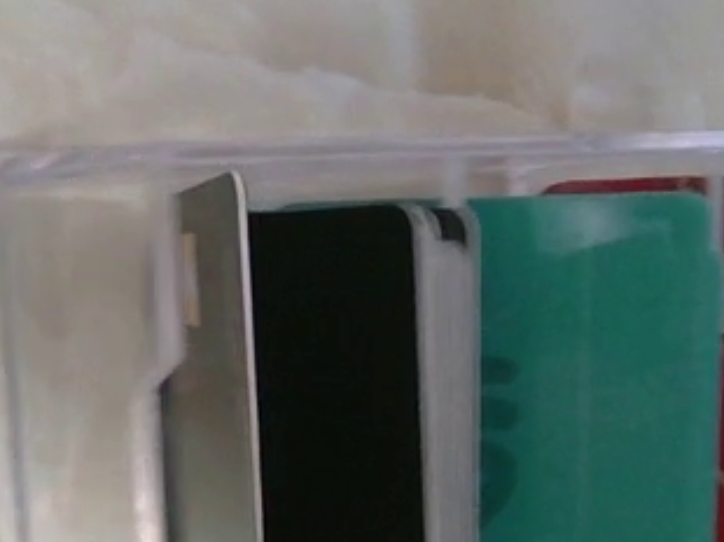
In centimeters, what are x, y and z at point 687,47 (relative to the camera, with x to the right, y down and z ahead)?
(6.2, -4.3, 18.8)

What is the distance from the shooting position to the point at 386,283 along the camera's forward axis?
3.78 inches

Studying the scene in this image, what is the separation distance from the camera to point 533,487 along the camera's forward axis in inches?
4.28

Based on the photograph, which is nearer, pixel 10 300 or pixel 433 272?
pixel 433 272

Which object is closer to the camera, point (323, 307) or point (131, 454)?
point (323, 307)

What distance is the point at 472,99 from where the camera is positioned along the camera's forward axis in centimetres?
16.8

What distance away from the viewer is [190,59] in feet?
0.475

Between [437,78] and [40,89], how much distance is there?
0.068m

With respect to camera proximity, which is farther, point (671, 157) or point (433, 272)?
point (671, 157)

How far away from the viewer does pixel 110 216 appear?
0.140 metres

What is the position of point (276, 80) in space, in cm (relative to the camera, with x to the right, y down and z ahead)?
(-1.4, -3.1, 15.1)

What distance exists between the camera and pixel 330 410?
9.7 cm

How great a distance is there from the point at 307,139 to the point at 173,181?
2.4cm

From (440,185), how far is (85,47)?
0.213 ft

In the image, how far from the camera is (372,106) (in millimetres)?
159

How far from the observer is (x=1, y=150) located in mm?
133

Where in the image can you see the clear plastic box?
(36, 531)

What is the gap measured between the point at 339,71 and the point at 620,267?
0.221ft
